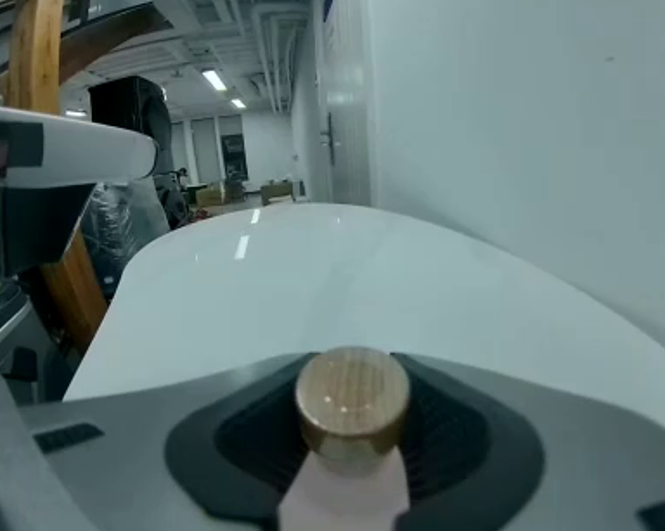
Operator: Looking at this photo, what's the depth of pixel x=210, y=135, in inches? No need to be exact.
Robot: Pixel x=210, y=135 is at a depth of 121 inches.
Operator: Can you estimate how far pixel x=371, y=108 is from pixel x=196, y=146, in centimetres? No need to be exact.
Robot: Pixel x=371, y=108 lies at a distance from pixel x=196, y=146 of about 348 centimetres.
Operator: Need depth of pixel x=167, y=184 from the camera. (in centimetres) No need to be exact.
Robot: The camera is separated from pixel x=167, y=184 by 147 centimetres.
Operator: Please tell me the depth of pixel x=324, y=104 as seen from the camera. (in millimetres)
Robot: Along the camera's viewing axis, pixel x=324, y=104 is 1058 millimetres out.
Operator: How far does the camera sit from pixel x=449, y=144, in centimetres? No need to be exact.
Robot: The distance between the lens and pixel x=449, y=144 is 30 centimetres.
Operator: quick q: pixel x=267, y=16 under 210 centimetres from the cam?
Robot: yes
